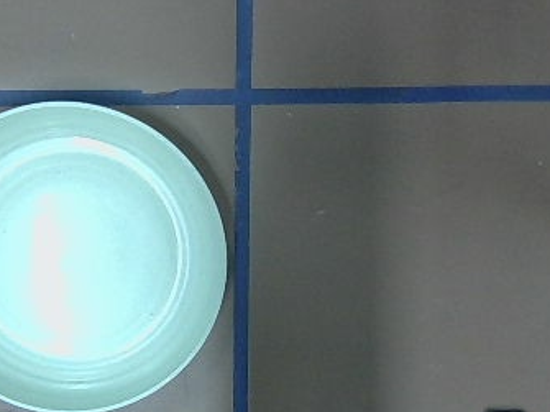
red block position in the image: red block not found
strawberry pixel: strawberry not visible
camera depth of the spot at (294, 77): 48.8 centimeters
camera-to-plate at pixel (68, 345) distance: 48.9 centimeters
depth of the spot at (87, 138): 46.9 centimeters
